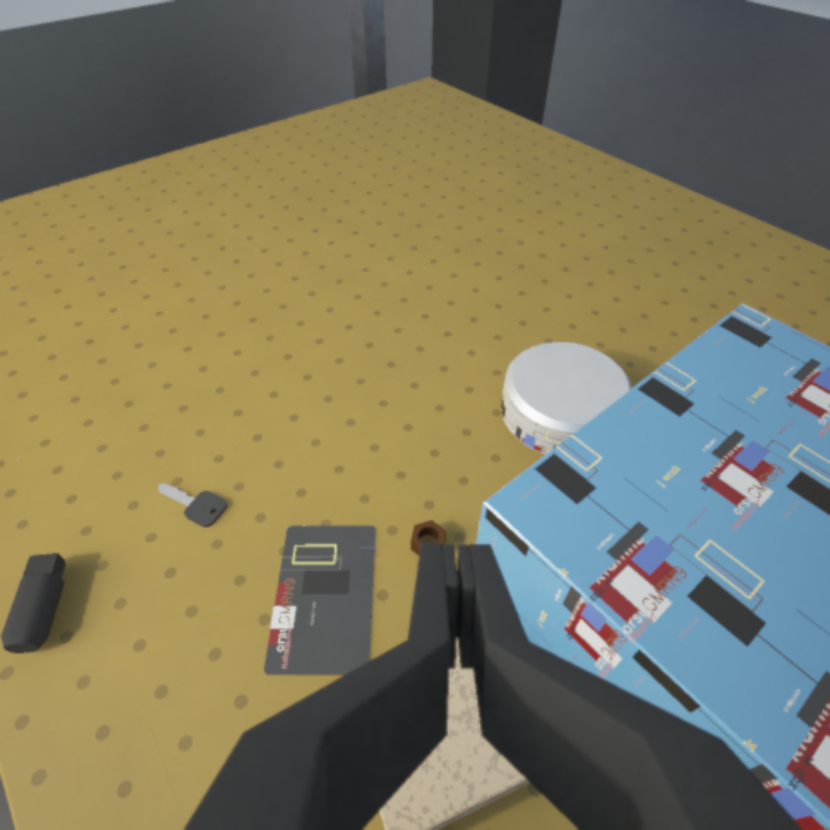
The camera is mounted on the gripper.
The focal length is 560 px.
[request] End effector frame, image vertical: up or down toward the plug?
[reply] Down.
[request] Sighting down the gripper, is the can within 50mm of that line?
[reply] No.
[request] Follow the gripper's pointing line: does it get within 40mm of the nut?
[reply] No.
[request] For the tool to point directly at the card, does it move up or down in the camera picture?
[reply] Down.
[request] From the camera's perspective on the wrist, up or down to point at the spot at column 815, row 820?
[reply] Down.
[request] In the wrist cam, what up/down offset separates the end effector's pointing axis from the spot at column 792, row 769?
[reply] Down 98mm.
